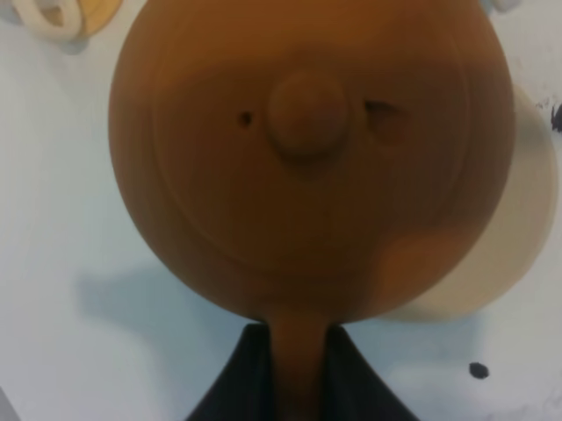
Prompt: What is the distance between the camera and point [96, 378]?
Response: 31.6 cm

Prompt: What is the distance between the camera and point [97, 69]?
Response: 25.2 cm

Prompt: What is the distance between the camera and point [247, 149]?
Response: 9.1 cm

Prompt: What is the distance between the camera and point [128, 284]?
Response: 28.6 cm

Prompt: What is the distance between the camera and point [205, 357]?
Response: 28.2 cm

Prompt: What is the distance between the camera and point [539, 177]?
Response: 19.7 cm

